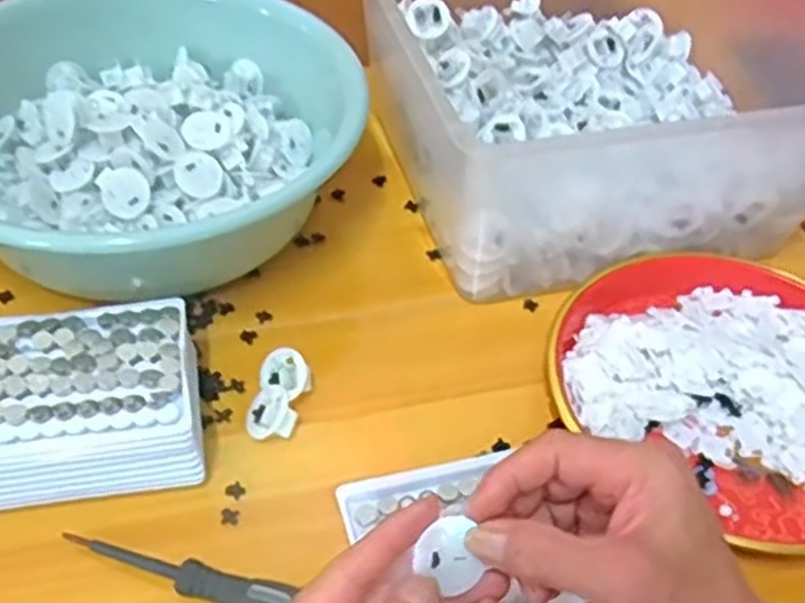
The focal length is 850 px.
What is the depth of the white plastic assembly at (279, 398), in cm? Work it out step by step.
Opposite edges: (289, 347), (263, 440)
Actual span ≈ 5.8 cm
Span in pixels = sqrt((289 - 263)^2 + (440 - 347)^2) = 97 px
Depth = focal length * actual span / span in pixels = 850 * 5.8 / 97 = 50.8 cm
